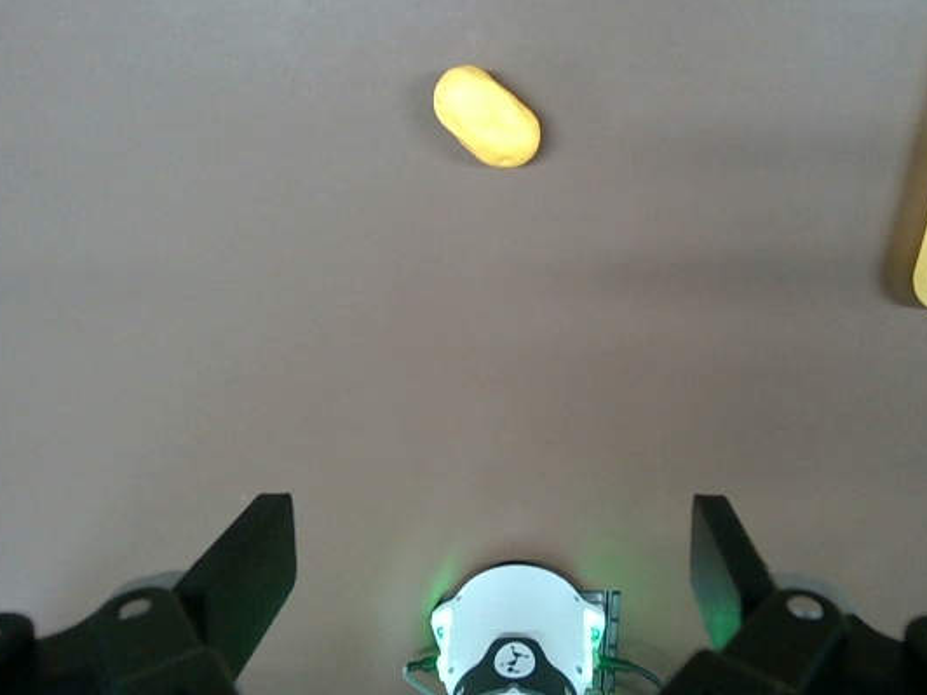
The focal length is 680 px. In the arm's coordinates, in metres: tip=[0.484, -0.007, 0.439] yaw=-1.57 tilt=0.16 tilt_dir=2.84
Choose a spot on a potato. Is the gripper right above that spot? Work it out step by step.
Potato: pixel (488, 119)
Where the gripper would land: (548, 236)
Offset right in the picture ≈ -0.041 m
Offset up in the picture ≈ 0.099 m
Picture right, in the arm's axes = (cos(yaw), sin(yaw)) = (cos(-1.57), sin(-1.57)) = (0.001, -1.000)
Picture up, in the arm's axes = (-sin(yaw), cos(yaw)) = (1.000, 0.001)
Move = offset right × picture right + offset up × picture up = -0.041 × (0.001, -1.000) + 0.099 × (1.000, 0.001) = (0.099, 0.041) m
Goal = tip + move = (0.484, -0.007) + (0.099, 0.041) = (0.583, 0.034) m
Distance to move = √(0.099² + 0.041²) = 0.107 m
Lined up (within 0.02 m)? 0.107 ≥ 0.02, so no
